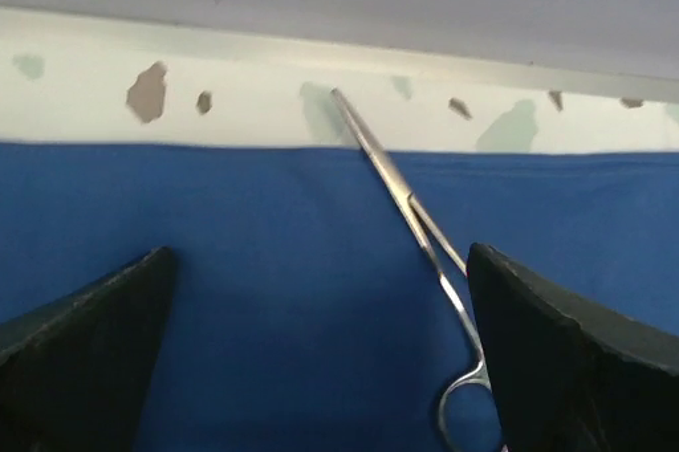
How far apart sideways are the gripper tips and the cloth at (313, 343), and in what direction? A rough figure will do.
3 millimeters to the left.
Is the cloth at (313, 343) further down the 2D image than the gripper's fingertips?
Yes.
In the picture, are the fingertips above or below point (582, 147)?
Below.
